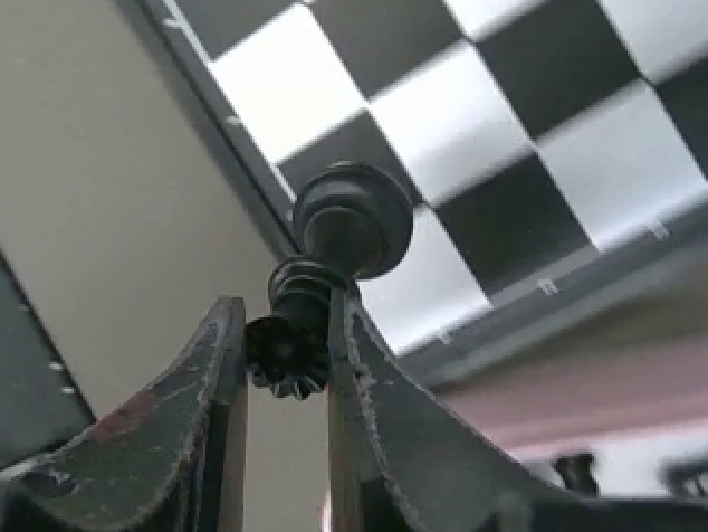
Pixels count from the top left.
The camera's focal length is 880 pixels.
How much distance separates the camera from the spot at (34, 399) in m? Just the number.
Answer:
0.335
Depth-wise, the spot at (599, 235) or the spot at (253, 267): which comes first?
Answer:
spot at (599, 235)
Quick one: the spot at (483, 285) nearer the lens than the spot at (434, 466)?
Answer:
No
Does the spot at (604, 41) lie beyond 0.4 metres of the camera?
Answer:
No
